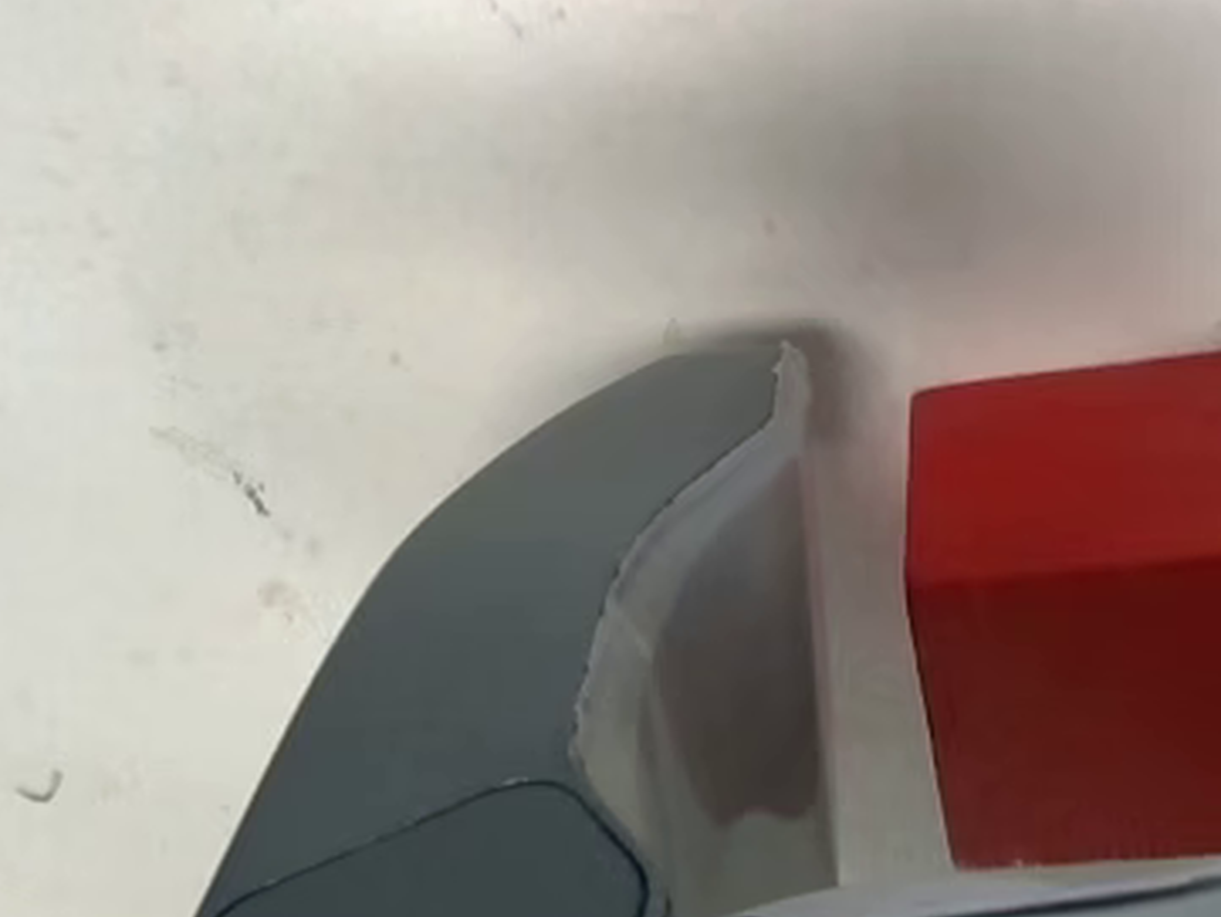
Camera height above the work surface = 0.14 m
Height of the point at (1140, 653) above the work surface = 0.04 m
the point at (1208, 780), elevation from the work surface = 0.05 m
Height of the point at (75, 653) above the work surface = 0.00 m
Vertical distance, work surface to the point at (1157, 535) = 0.04 m
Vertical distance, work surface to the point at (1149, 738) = 0.04 m
